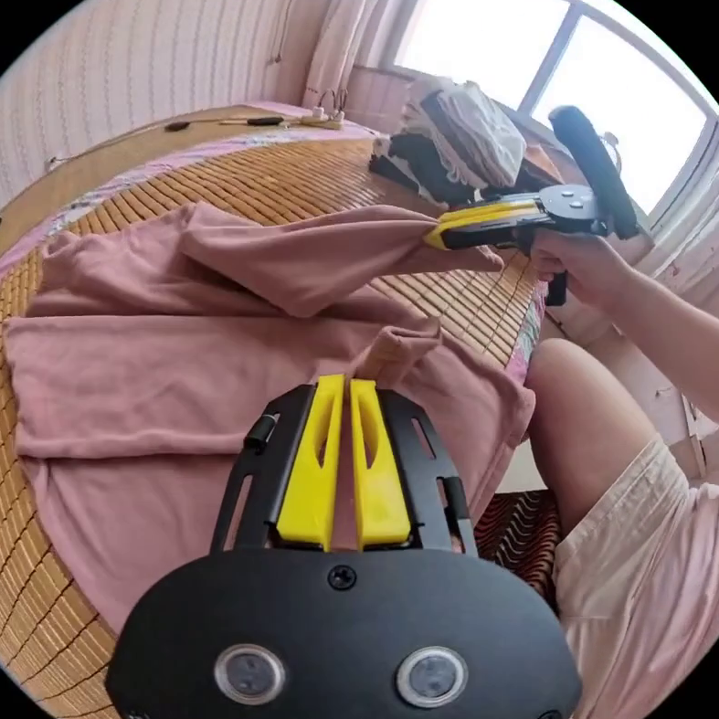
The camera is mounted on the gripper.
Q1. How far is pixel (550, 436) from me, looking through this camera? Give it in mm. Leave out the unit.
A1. 335

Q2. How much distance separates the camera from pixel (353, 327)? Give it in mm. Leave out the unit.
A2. 305

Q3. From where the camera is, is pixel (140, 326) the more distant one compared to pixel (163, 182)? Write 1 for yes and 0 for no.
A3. 0

